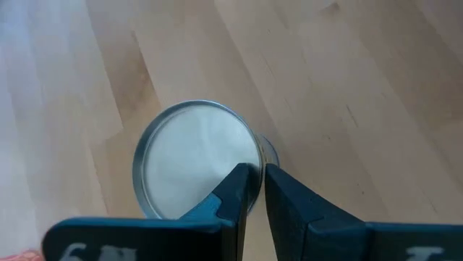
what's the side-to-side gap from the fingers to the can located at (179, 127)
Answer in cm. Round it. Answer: Left 4cm.
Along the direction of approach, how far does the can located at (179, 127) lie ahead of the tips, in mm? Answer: Around 10mm.
